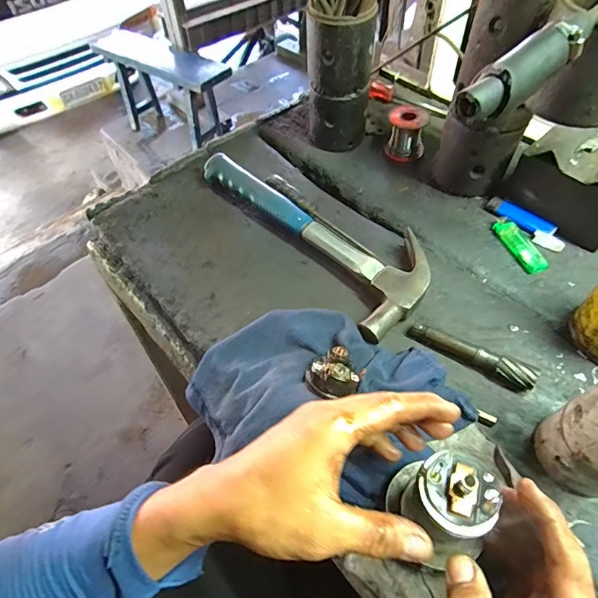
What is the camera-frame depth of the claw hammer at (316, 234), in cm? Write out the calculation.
Edge pixels: (218, 152), (393, 327)
Actual size across the line of sight ≈ 29.7 cm
Size in the image = √((393 − 218)² + (327 − 152)²) = 247 px
Focal length ≈ 420 px
Distance = focal length × actual size ÷ size in the image = 420 × 29.7 ÷ 247 = 50.5 cm
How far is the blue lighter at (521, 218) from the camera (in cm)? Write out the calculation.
Edge pixels: (488, 201), (553, 234)
Actual size across the line of sight ≈ 8.6 cm
Size in the image = √((553 − 488)² + (234 − 201)²) = 73 px
Distance = focal length × actual size ÷ size in the image = 420 × 8.6 ÷ 73 = 49.5 cm
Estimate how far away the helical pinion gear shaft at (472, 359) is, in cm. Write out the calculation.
Edge pixels: (412, 324), (534, 385)
Actual size across the line of sight ≈ 12.9 cm
Size in the image = √((534 − 412)² + (385 − 324)²) = 136 px
Distance = focal length × actual size ÷ size in the image = 420 × 12.9 ÷ 136 = 39.8 cm
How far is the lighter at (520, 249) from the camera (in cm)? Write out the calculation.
Edge pixels: (497, 219), (541, 272)
Actual size across the line of sight ≈ 7.8 cm
Size in the image = √((541 − 497)² + (272 − 219)²) = 69 px
Distance = focal length × actual size ÷ size in the image = 420 × 7.8 ÷ 69 = 47.5 cm
